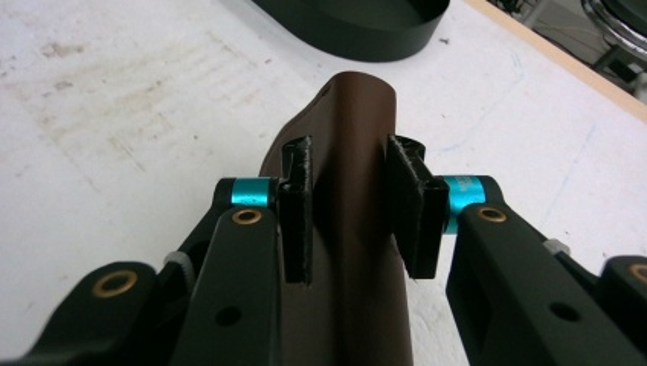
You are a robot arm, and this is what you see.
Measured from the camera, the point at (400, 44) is 9.7 inches away.
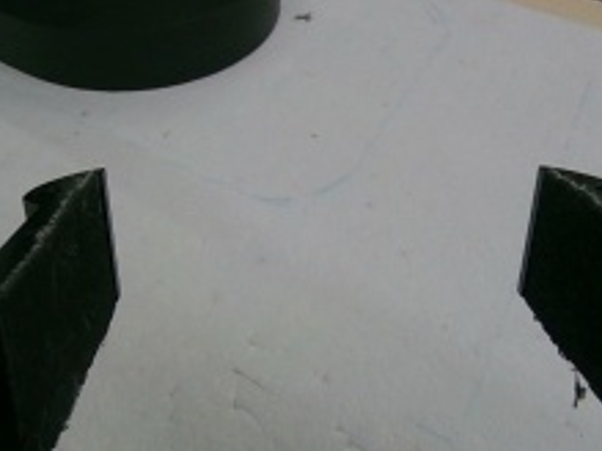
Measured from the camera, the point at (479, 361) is 7.2 inches away.
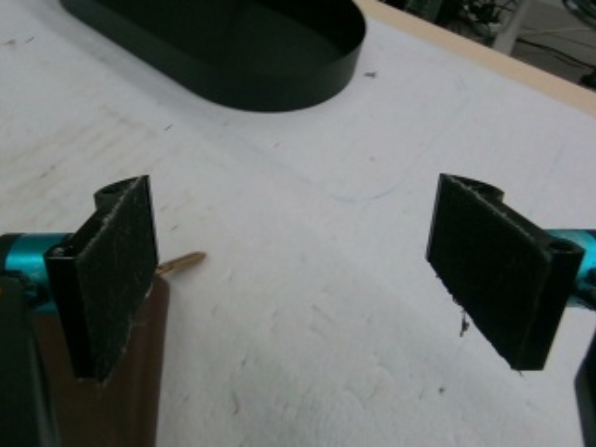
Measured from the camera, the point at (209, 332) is 7.1 inches away.
